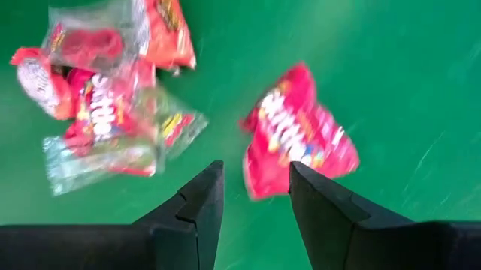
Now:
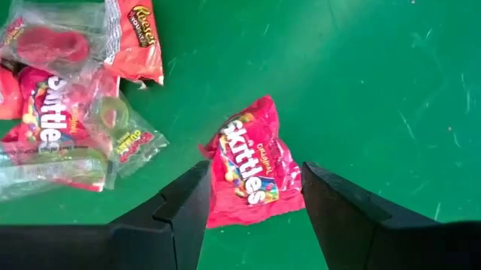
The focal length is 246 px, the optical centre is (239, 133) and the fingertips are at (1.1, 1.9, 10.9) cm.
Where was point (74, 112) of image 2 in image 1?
[119, 105]
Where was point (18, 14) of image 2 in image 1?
[57, 22]
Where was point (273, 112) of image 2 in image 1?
[308, 79]
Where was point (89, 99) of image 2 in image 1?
[131, 90]
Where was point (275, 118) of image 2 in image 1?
[311, 84]
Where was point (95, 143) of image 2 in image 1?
[142, 131]
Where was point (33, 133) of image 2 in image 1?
[88, 128]
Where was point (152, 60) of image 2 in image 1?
[183, 44]
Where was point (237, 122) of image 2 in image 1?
[274, 92]
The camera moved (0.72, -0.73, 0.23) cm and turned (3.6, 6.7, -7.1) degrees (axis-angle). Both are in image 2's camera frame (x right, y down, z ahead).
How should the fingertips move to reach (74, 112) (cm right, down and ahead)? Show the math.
In image 1: (119, 105)
Lens distortion: small, but there's too little parallax to triangulate reliably
Estimated depth ~ 15.8 cm
Right of the camera ~ -10.8 cm
Down from the camera ~ -1.4 cm
From the fingertips = (right, down, depth) - fingertips = (-10.8, -1.4, 15.8) - (1.1, 1.9, 10.9) = (-11.9, -3.3, 4.9) cm
If I closed now, would that point be between the fingertips? no
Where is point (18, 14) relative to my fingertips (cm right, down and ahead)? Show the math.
In image 1: (57, 22)
Lens distortion: small
Corrected for the turn = (57, 22) rotated by (-3.6, -6.7, 7.1) degrees = (31, 6)
Parallax in x = 31 - 18 = 13 px
Pixels from centre = 31 - 239 = -208 px
Depth = (focal length * move right - pixels from centre * move ahead) / parallax = (246 * 0.72 - (-208) * 0.23) / 13 = (177.12 - (-47.84)) / 13 = 224.96 / 13 = 17.3 cm
Right of the camera ~ -15.7 cm
Down from the camera ~ -8.5 cm
From the fingertips = (right, down, depth) - fingertips = (-15.7, -8.5, 17.3) - (1.1, 1.9, 10.9) = (-16.8, -10.4, 6.4) cm
If I closed now, would that point be between the fingertips? no
